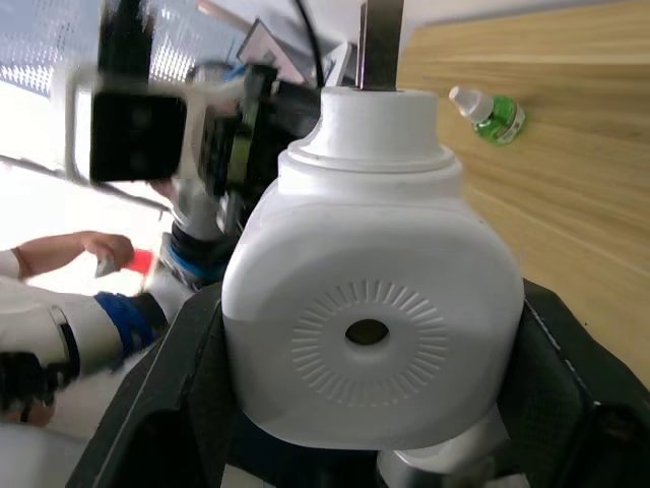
Exceeds 0.9 in in width: the green bottle at (498,117)? (Y/N) Answer: Y
Could you estimate how far the green bottle at (498,117) is from the camera (inches)? Roughly is fine. Leave out the unit. Answer: 15
